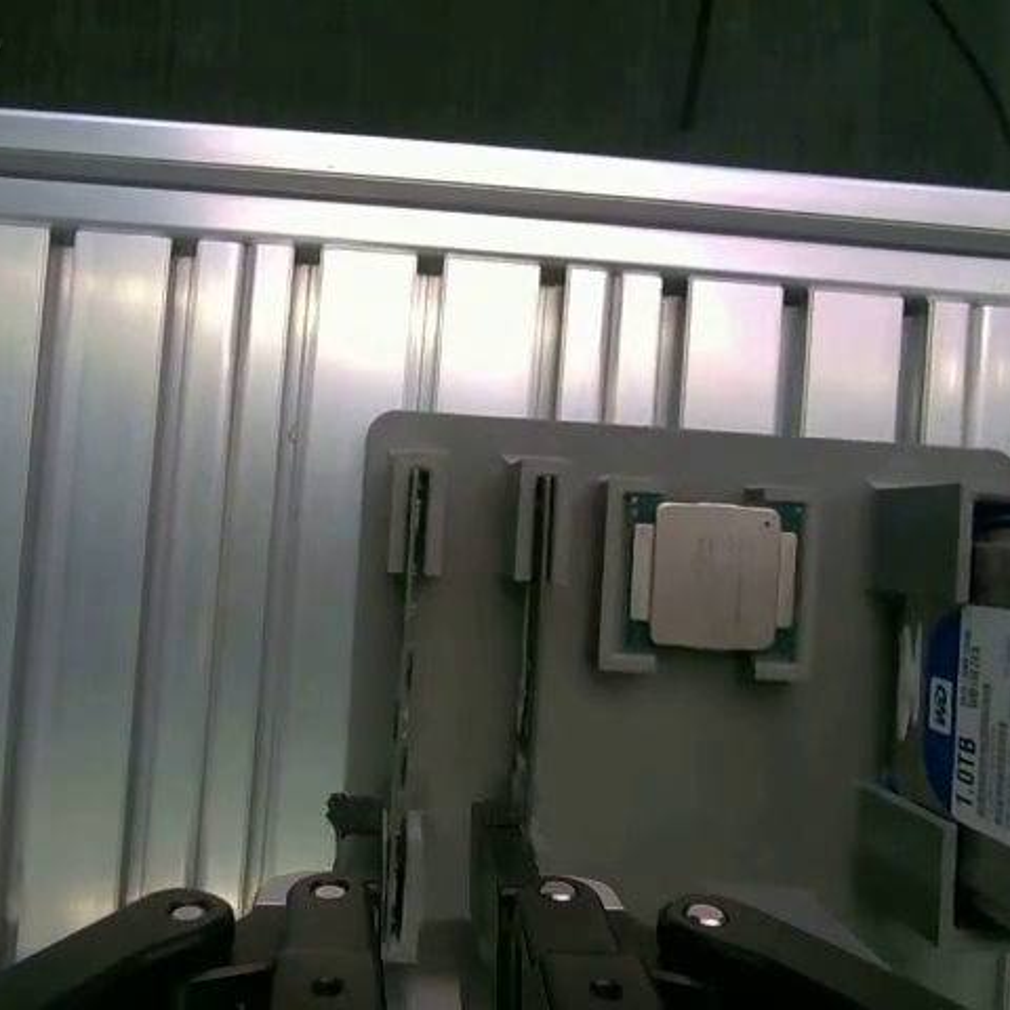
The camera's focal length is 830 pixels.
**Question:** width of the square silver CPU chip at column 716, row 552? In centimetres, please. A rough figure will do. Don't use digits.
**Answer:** four centimetres

